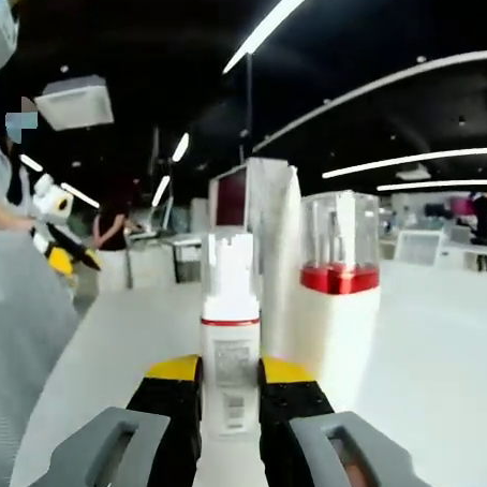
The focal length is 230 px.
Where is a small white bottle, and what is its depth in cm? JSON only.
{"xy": [230, 322], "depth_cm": 9.8}
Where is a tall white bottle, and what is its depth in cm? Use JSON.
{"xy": [334, 301], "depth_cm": 9.8}
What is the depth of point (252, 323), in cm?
9.9
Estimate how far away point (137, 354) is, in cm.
24.9
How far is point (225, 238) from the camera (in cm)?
10.3
